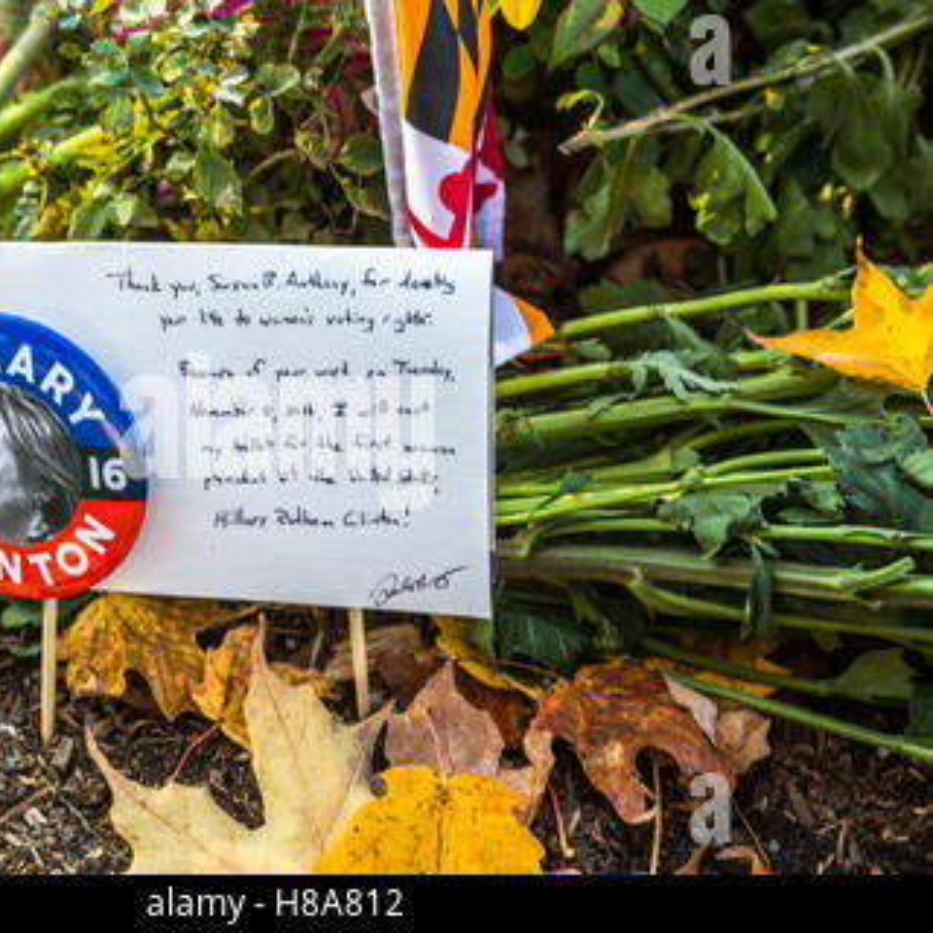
How much distance lies between the wooden stake seen at [48, 669] and the fallen leaf seen at [287, 788], point to point? -> 7.9 cm
Tell me the distance from the viewpoint to the handwritten note card seen at [278, 406]. -> 52.1 cm
Tell me how wide the fallen leaf seen at [287, 788] is. -> 7.3 cm
